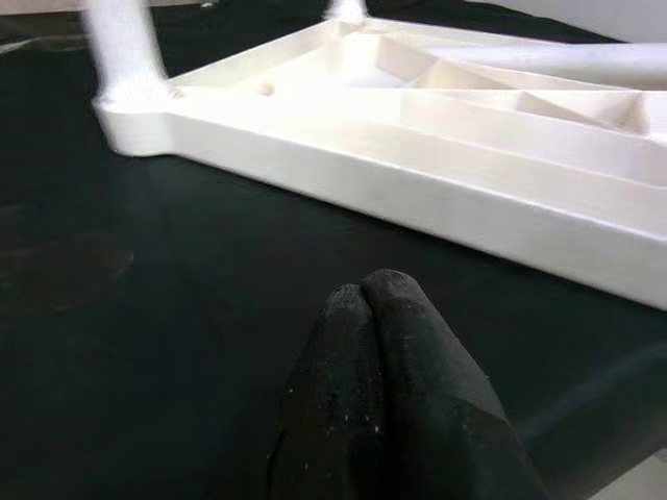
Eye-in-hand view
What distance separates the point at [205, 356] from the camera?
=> around 16.1 centimeters
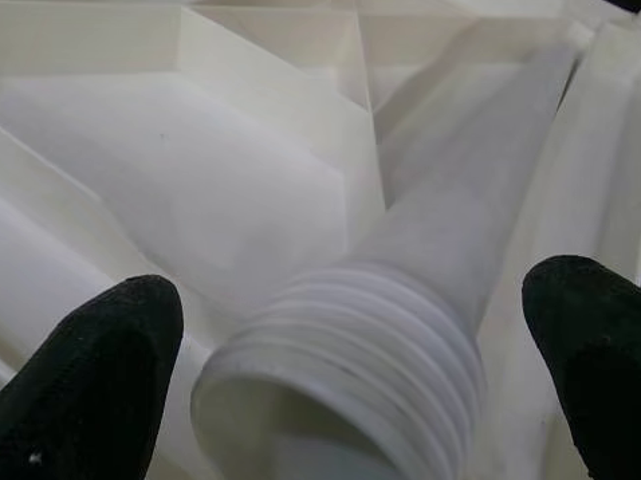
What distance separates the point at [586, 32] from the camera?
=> around 32.5 centimeters
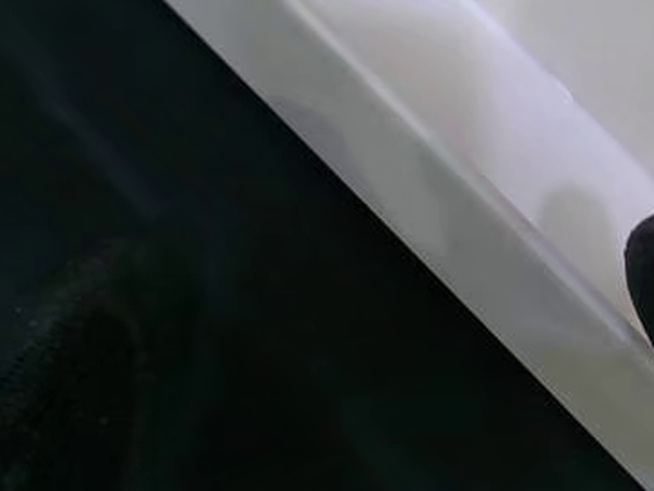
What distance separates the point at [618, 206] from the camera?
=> around 14.1 centimeters
